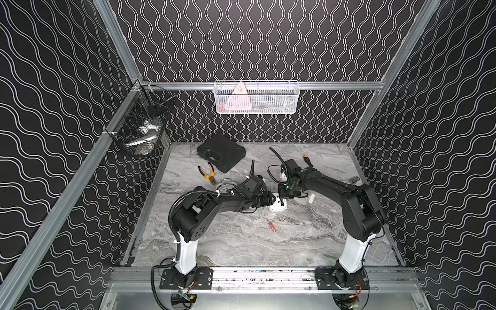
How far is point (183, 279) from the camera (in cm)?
63.5
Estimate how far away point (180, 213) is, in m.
0.53
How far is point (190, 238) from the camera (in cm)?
50.0
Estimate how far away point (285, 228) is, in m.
0.89
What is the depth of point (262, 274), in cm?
77.6
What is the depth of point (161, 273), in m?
0.76
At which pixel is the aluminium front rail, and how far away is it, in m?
(226, 280), 0.769 m
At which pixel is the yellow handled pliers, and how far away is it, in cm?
(211, 178), 105.5 cm
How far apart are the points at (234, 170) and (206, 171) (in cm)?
16.0
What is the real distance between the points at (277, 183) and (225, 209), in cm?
29.3
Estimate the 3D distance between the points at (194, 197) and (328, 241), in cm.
64.7
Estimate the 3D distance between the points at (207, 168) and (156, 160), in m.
0.31
